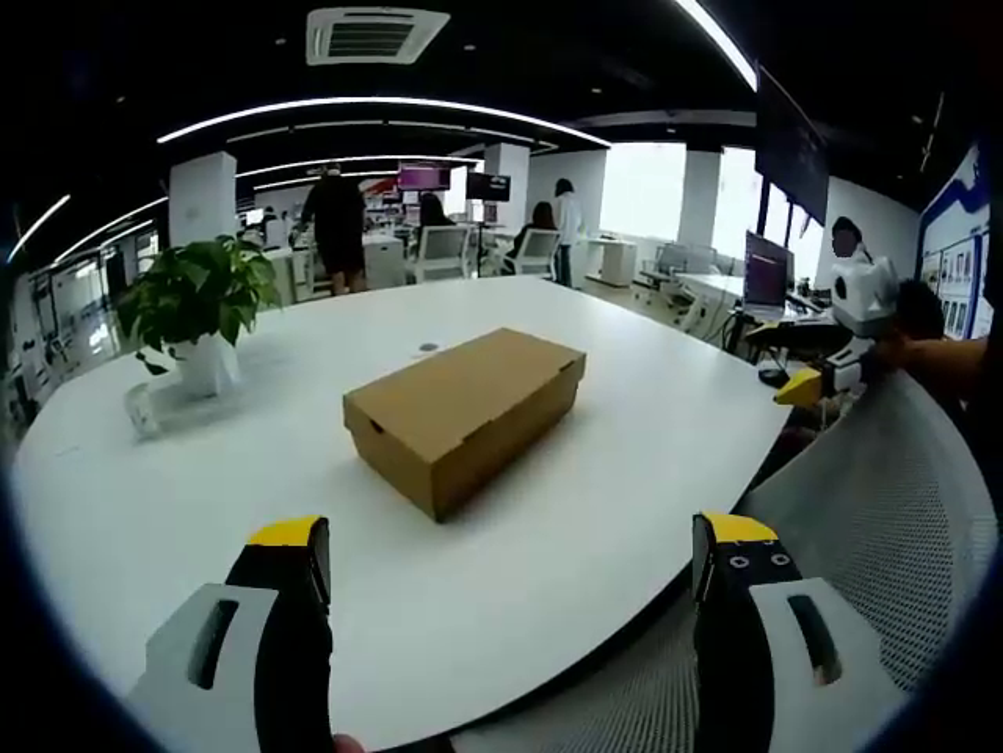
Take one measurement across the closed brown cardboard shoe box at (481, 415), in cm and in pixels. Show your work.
Real span ≈ 16.7 cm
Edges: (431, 357), (517, 456)
Apparent span = √((517 − 431)² + (456 − 357)²) = 131 px
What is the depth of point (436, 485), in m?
0.28
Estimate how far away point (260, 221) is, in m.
4.29
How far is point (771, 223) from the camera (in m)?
3.23
